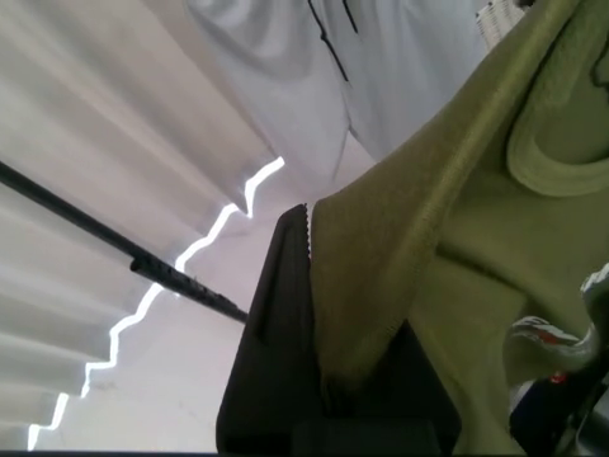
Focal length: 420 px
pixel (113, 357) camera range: 1.52 m
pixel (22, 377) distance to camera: 1.34 m
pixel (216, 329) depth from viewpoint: 1.40 m
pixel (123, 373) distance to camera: 1.47 m
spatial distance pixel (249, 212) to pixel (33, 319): 0.82 m
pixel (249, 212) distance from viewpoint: 1.59 m
